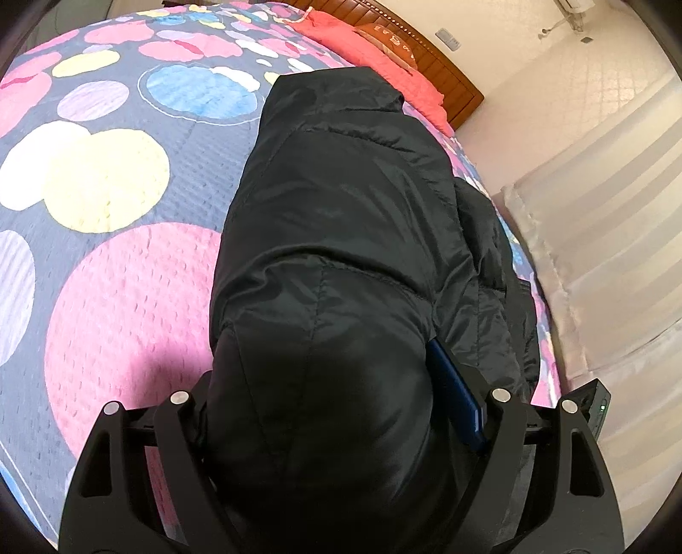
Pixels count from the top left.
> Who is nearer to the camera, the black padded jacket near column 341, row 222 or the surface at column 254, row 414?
the surface at column 254, row 414
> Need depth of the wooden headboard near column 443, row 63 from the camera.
~43.1 in
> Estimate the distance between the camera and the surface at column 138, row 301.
~4.0 in
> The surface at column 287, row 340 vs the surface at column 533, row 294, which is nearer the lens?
the surface at column 287, row 340
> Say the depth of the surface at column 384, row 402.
~2.7 in
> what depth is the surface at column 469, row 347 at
~3.9 in
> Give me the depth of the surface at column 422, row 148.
~4.9 in
